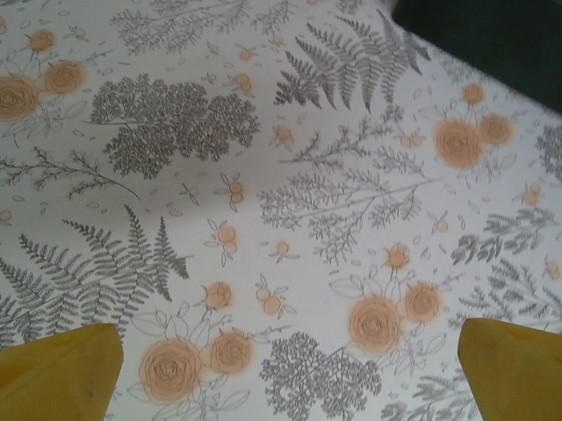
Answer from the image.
What is the distance between the camera and point (62, 44)?
(1) 27.8cm
(2) 56.3cm
(3) 114.1cm
=> 1
What is the distance between the camera and point (137, 167)?
(1) 26.1cm
(2) 48.3cm
(3) 166.1cm
(4) 89.6cm
=> 1
What is the distance between the camera and point (409, 374)?
(1) 4.7cm
(2) 8.1cm
(3) 24.7cm
(4) 14.2cm
=> 3
